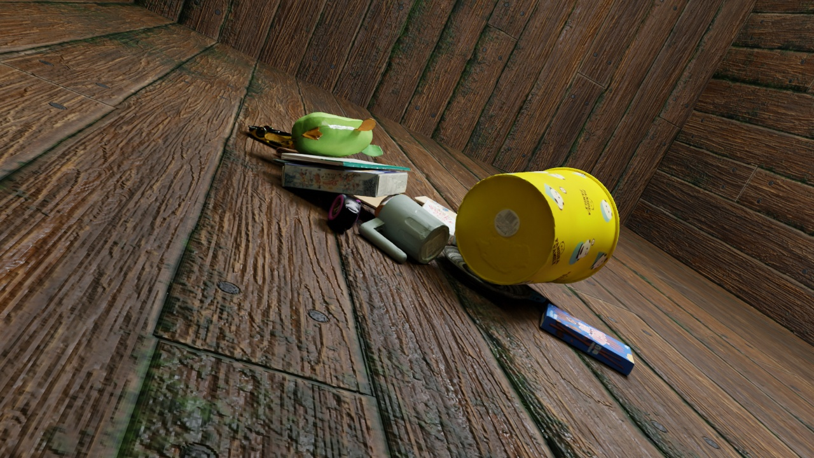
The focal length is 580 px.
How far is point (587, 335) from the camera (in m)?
0.966
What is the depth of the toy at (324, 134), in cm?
119.3
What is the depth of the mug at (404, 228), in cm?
99.3
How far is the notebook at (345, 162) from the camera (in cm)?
111.1
